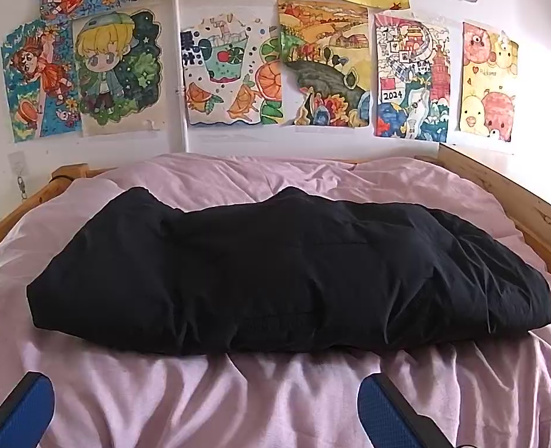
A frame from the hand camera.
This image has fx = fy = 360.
1. What is the depth value of the spot at pixel x=117, y=358 in cm? Just the number.
27.8
2. Estimate how far from the lens the spot at pixel x=429, y=85 is. I need it in cm. Just the number.
98.1
3. Which sits closer to the camera, the spot at pixel x=499, y=383 or the spot at pixel x=125, y=144, in this frame?
spot at pixel x=499, y=383
4. Say the depth of the spot at pixel x=270, y=162. I need it in cm. Just the number.
89.2
5. which of the spot at pixel x=7, y=165 and the spot at pixel x=78, y=183 does the camera see from farther away
spot at pixel x=7, y=165
